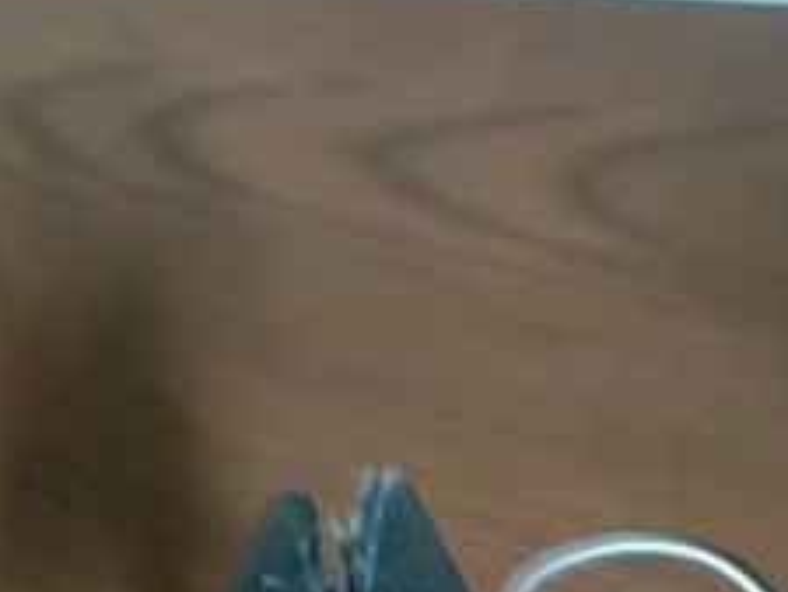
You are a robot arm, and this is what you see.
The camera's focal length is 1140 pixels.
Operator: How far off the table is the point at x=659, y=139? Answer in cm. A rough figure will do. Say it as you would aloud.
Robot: Zero centimetres.
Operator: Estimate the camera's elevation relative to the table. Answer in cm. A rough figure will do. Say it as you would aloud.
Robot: Forty-one centimetres.
